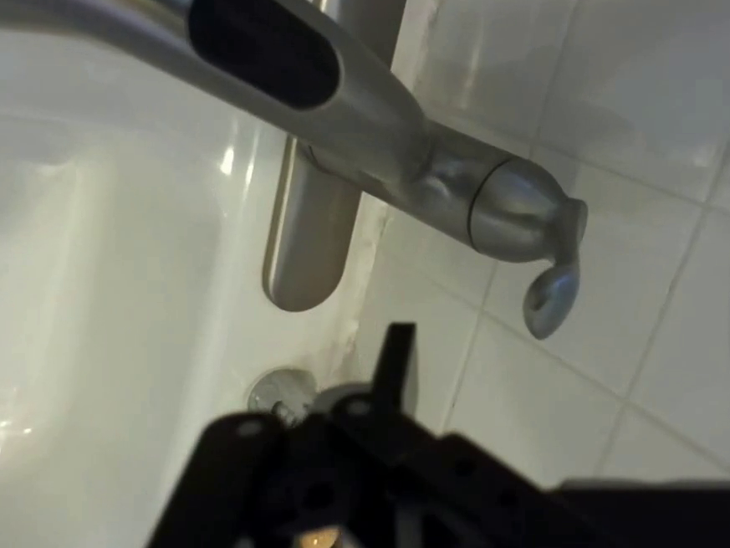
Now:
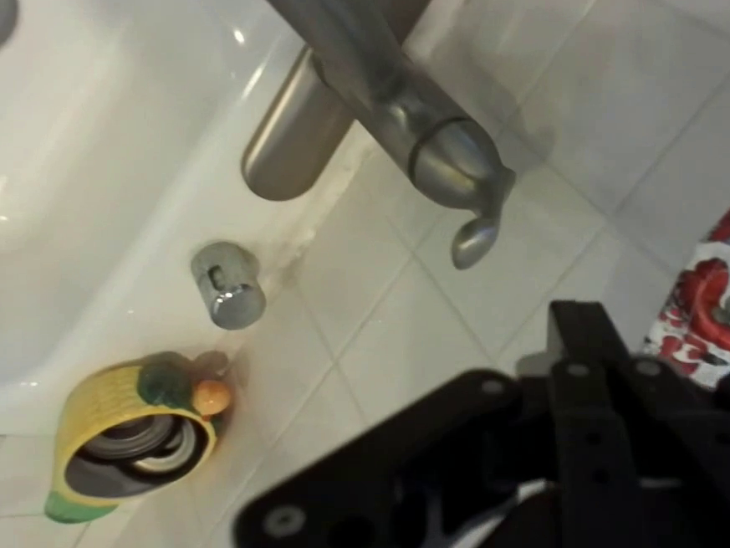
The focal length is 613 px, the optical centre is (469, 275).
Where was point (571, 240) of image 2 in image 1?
[666, 242]
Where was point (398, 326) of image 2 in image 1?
[496, 392]
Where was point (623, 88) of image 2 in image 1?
[660, 57]
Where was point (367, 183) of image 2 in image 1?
[392, 249]
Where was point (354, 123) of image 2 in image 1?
[363, 198]
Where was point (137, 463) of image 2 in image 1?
out of view
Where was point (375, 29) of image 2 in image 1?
[406, 112]
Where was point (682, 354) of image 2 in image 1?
out of view
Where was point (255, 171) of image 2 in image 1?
[278, 288]
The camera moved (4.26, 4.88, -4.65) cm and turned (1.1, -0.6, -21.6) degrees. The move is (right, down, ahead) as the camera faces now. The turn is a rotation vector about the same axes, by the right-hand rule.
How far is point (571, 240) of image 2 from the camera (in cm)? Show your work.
Same point in image 1: (666, 242)
Lens distortion: small
Without the rotation = (666, 242) rotated by (-1.1, 0.6, 21.6) degrees = (669, 330)
Disparity in x = 669 - 571 = 98 px
Pixels from centre = 669 - 469 = 200 px
Depth = (focal length * move right - pixels from centre * move ahead) / disparity = (613 * 4.26 - 200 * (-4.65)) / 98 = (2611.38 - (-930)) / 98 = 3541.38 / 98 = 36.1 cm
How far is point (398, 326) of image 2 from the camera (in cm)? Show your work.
Same point in image 1: (496, 392)
Lens distortion: small
Without the rotation = (496, 392) rotated by (-1.1, 0.6, 21.6) degrees = (455, 407)
Disparity in y = 407 - 326 = 81 px
Pixels from centre = 407 - 275 = 132 px
Depth = (focal length * move down - pixels from centre * move ahead) / disparity = (613 * 4.88 - 132 * (-4.65)) / 81 = (2991.44 - (-613.8)) / 81 = 3605.24 / 81 = 44.5 cm
